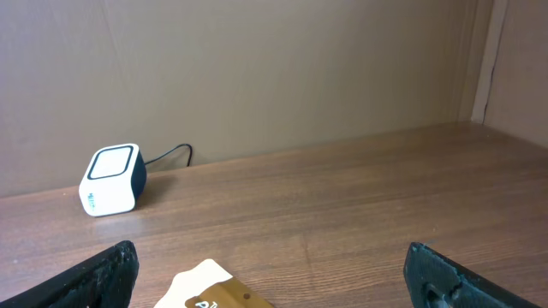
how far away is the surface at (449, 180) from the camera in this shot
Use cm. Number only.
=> 44.8
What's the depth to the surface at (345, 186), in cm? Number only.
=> 47.2
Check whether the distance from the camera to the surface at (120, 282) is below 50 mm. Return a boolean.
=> false
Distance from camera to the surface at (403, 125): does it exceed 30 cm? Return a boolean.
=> true
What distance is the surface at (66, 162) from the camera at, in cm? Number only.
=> 61.3
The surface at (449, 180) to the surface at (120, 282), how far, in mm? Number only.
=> 495
